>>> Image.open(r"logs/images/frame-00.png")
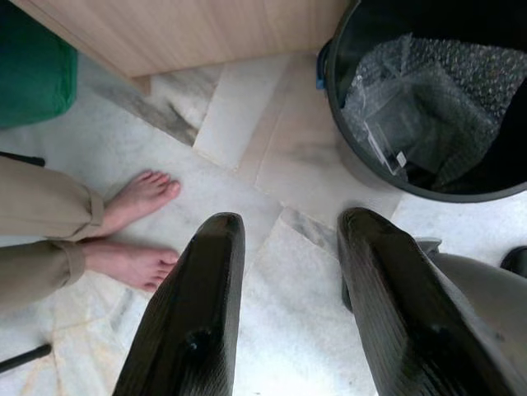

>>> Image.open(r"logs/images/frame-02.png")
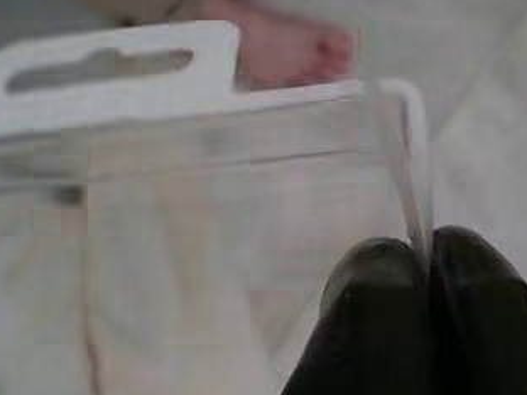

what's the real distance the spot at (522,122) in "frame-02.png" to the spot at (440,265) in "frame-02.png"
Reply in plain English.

The Euclidean distance from the spot at (522,122) in "frame-02.png" to the spot at (440,265) in "frame-02.png" measures 67.6 cm.

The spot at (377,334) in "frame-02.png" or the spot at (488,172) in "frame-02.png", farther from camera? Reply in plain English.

Of the spot at (377,334) in "frame-02.png" and the spot at (488,172) in "frame-02.png", the more distant from the viewpoint is the spot at (488,172) in "frame-02.png".

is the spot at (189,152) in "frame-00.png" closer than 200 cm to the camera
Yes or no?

yes

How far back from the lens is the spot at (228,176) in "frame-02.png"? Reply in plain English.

Seen from the camera, the spot at (228,176) in "frame-02.png" lies at a depth of 13.7 cm.

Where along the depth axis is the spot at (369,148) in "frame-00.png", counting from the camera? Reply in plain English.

The spot at (369,148) in "frame-00.png" appears at a camera distance of 55.4 cm.

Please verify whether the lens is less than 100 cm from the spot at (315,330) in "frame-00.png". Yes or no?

yes

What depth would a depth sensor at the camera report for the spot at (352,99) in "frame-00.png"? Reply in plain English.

From where the picture was taken, the spot at (352,99) in "frame-00.png" is about 54.3 cm away.

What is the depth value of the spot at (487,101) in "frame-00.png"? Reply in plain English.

The scene depth at the spot at (487,101) in "frame-00.png" is 47.1 cm.

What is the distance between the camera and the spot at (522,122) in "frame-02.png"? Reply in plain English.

The depth of the spot at (522,122) in "frame-02.png" is 69.8 cm.

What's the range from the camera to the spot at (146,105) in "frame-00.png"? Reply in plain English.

The camera sees the spot at (146,105) in "frame-00.png" at a depth of 71.7 cm.

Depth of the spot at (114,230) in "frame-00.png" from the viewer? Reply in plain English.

From the lens, the spot at (114,230) in "frame-00.png" is about 65.9 cm away.

